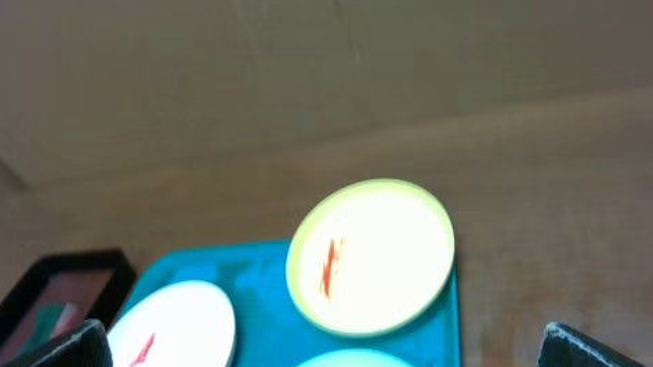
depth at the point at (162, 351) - 51.1 centimeters
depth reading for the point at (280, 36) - 63.8 centimeters
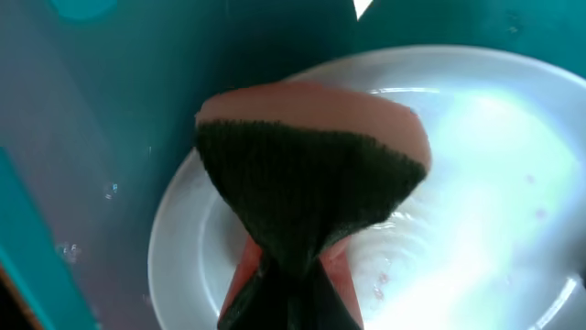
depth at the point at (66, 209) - 13.0 centimeters
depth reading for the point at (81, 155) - 12.0 centimeters
